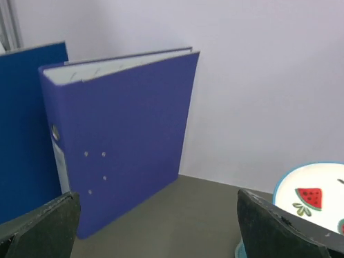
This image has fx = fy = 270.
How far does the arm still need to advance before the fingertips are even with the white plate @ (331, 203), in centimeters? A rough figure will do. 9 cm
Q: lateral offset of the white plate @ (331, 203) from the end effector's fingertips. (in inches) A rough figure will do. 8 in to the right
